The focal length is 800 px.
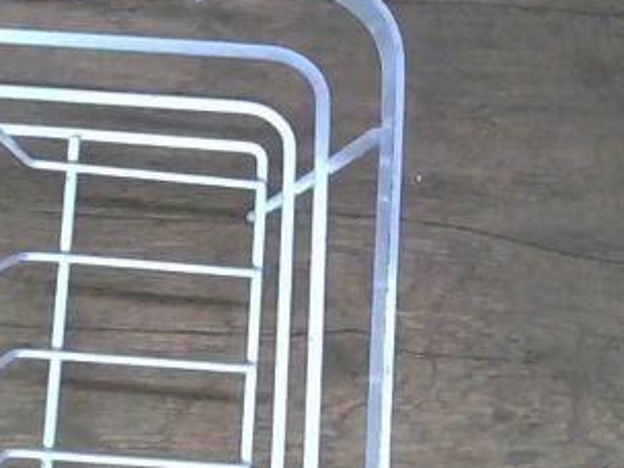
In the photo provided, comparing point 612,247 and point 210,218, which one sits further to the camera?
point 612,247

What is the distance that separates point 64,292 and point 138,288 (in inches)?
1.01

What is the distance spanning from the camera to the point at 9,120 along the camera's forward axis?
0.272 meters

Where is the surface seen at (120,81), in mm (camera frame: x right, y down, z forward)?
(-69, -55, 283)

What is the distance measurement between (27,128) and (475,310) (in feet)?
0.557

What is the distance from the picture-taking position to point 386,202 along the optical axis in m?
0.176

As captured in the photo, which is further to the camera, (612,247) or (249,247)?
(612,247)

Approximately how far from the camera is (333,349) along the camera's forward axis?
11.20 inches

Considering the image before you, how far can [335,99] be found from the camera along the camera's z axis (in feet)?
0.980

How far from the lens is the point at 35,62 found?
277mm

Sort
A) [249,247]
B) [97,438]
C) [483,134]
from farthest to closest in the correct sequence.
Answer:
[483,134] → [249,247] → [97,438]

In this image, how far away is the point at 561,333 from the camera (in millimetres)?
302

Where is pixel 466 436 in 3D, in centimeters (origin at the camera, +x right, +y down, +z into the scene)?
(5.3, 7.0, 29.0)

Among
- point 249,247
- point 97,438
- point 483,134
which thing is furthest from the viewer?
point 483,134

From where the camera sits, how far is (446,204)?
30.1 centimetres

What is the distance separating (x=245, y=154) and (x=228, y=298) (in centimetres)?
5.2

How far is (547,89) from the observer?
0.316 metres

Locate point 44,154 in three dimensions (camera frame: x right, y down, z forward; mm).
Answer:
(-95, -28, 273)

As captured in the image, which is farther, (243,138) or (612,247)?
(612,247)

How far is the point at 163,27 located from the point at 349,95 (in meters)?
0.073

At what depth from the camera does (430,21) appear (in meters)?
0.311

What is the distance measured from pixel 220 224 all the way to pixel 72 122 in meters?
0.064

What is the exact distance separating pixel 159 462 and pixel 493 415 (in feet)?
0.396
